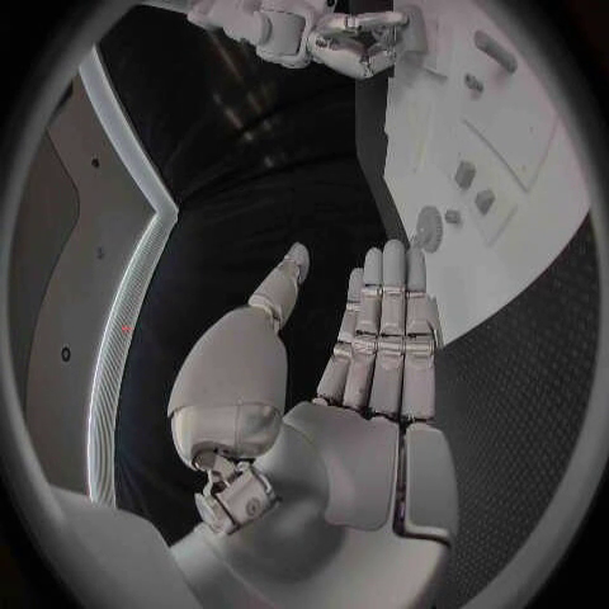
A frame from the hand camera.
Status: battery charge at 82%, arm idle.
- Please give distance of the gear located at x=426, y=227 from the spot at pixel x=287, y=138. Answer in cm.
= 139.1
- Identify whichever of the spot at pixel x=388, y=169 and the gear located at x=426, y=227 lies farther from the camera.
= spot at pixel x=388, y=169
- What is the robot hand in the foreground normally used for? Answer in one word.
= Grasping
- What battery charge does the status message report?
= The status message reports a battery charge of 82%.
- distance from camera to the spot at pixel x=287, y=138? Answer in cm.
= 116.3
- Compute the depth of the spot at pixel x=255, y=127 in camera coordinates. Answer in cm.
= 108.0
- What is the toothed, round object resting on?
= The pale table
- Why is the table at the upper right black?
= The table at the upper right is not black; it looks white or light grey.
